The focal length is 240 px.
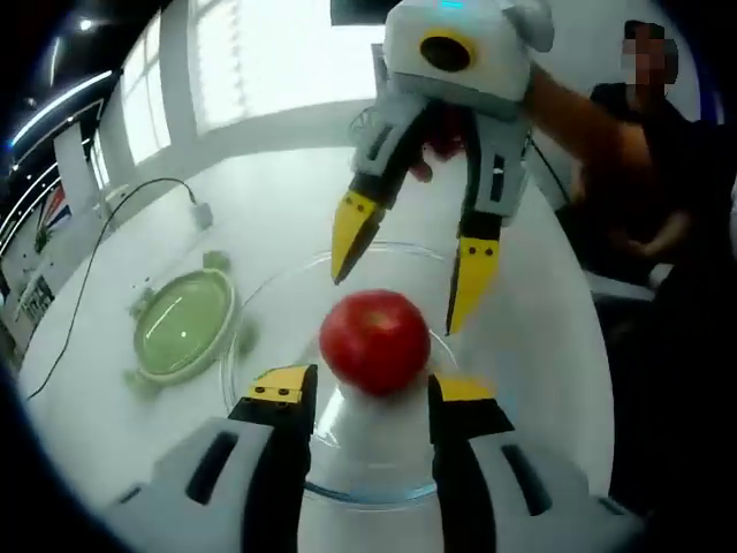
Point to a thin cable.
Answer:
(104, 229)

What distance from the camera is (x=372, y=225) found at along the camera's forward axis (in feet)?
0.484

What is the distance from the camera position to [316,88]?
3.311 ft

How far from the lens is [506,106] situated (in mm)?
91

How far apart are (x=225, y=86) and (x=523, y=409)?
202.9 cm

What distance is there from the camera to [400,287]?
236 millimetres

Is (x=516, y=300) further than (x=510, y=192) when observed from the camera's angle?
Yes

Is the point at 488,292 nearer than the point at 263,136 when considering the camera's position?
Yes

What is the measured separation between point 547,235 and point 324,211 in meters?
0.349

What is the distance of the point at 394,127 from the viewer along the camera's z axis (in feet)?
0.426

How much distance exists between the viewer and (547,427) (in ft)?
0.376

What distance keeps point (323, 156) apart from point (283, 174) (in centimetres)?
16.9

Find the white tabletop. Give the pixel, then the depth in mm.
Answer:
[288, 219], 356 mm

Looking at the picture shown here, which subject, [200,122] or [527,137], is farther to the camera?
[200,122]

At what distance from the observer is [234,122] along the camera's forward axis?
4.144ft

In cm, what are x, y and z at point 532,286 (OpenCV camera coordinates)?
(16.9, 2.1, 22.5)

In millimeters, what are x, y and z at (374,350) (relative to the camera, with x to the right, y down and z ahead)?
(-1, 43, 122)

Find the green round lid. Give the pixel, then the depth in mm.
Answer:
[180,328], 189 mm

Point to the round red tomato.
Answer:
(374, 341)

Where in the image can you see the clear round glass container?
(267, 334)

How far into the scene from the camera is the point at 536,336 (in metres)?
0.178

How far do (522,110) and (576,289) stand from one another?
0.742 ft
